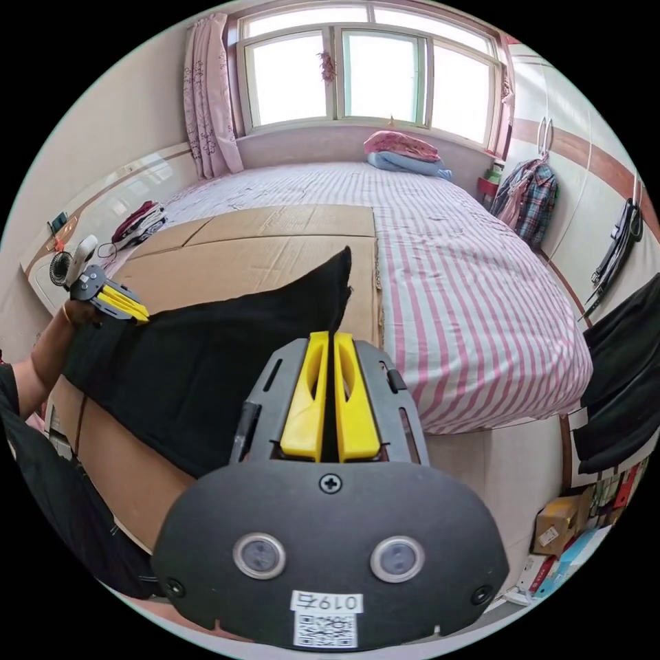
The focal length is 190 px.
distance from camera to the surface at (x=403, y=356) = 0.3 m.
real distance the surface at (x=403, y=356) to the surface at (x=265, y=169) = 2.5 m.
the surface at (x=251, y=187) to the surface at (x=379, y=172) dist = 1.1 m.
